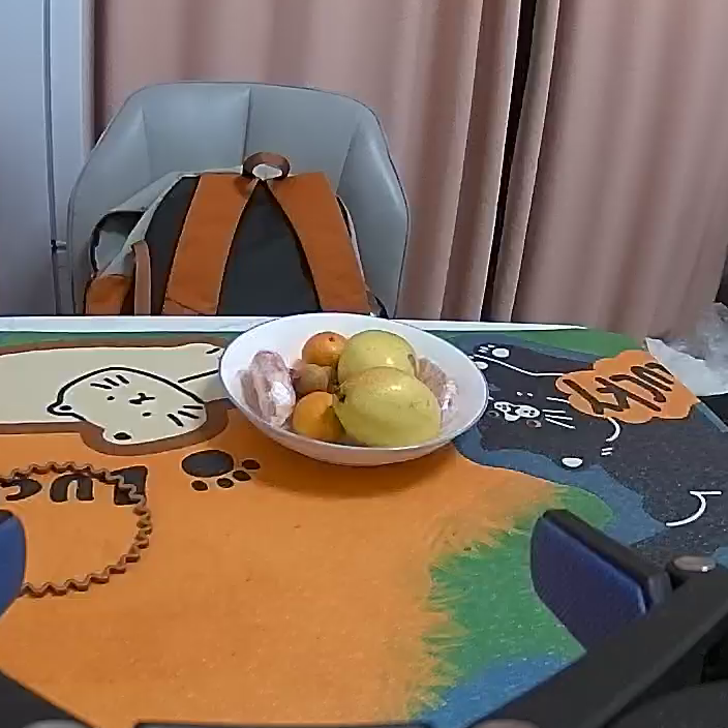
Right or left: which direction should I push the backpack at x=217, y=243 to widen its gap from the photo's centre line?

left

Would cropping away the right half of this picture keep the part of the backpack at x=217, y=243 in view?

yes

